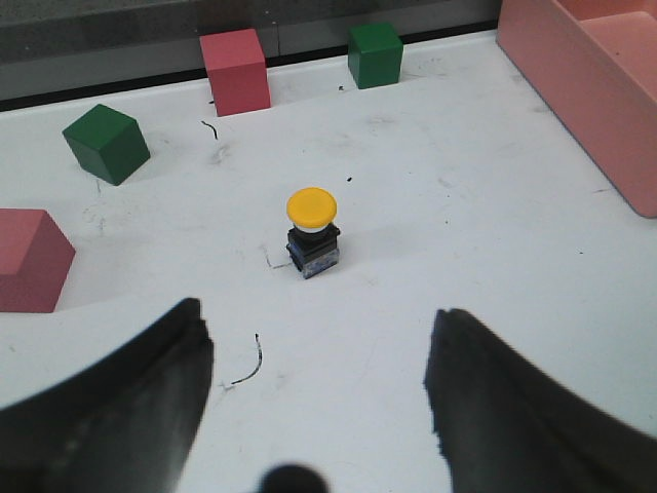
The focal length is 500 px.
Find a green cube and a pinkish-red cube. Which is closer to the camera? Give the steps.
Green cube: pixel (106, 139), depth ≈ 45.6 cm
Pinkish-red cube: pixel (37, 254), depth ≈ 38.5 cm
Depths: 38.5 < 45.6
Closer to the camera: pinkish-red cube
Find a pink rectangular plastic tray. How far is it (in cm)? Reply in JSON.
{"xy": [585, 53], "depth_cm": 46.8}
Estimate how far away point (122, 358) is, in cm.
8.5
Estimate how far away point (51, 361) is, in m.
0.38
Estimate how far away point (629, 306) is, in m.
0.41
